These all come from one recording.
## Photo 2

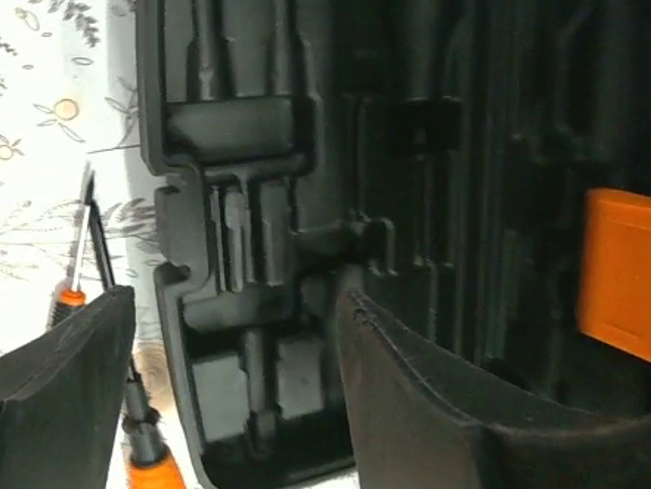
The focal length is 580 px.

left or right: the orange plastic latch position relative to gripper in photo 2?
Right
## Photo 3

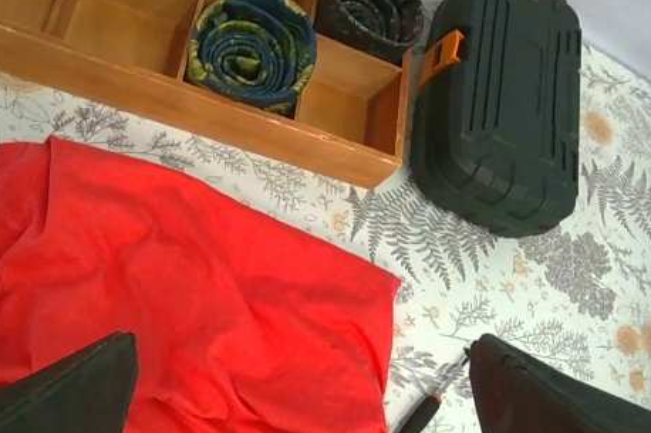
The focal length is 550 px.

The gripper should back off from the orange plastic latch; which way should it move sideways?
Left
